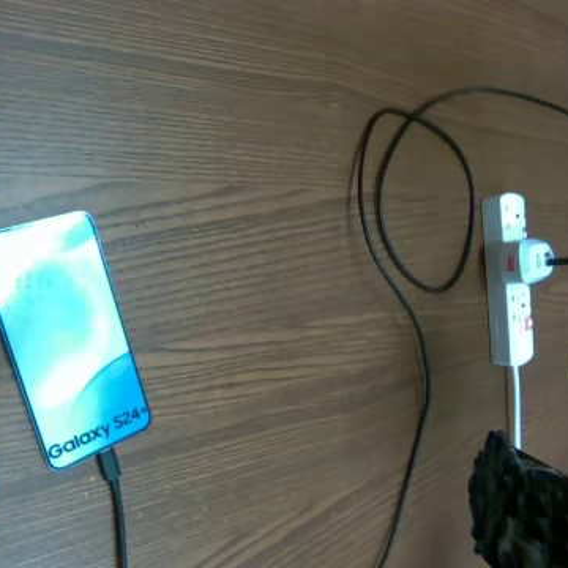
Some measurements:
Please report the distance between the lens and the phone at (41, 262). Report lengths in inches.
It's roughly 12.8 inches from the lens.
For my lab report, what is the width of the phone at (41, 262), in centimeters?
7.3 centimeters wide.
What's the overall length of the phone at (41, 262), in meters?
close to 0.156 meters
